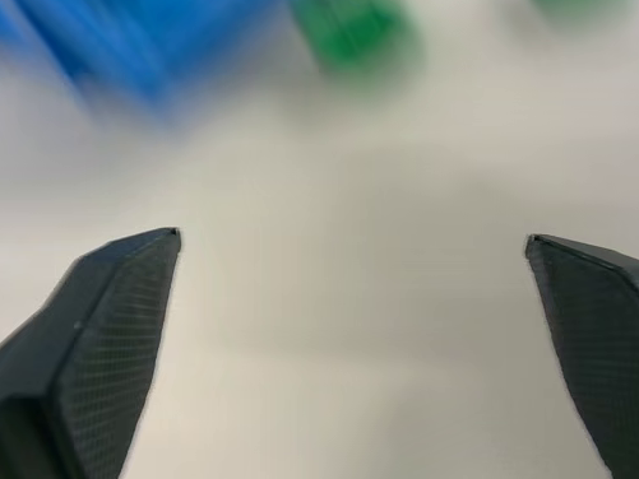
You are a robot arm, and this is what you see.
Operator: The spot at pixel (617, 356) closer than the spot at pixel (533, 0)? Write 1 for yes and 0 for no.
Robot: 1
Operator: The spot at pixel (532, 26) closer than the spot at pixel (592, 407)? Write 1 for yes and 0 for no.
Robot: 0
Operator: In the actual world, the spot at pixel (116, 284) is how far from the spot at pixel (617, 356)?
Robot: 73 mm
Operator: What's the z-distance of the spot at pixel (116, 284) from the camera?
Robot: 71 mm
